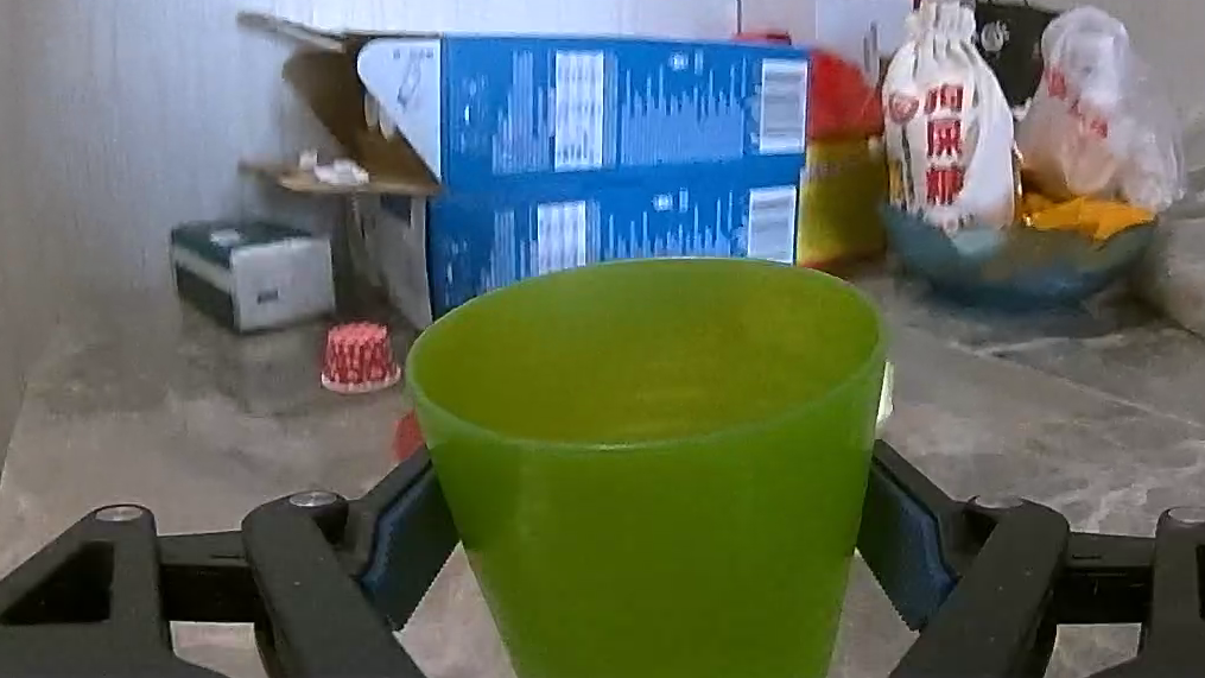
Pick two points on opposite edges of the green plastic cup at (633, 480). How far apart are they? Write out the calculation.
Actual size ≈ 5.8 cm
Opposite edges: (438, 480), (867, 480)
Size in pixels = 867 - 438 = 429 px
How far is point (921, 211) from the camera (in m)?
0.653
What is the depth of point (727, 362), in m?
0.156
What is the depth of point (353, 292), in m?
0.695
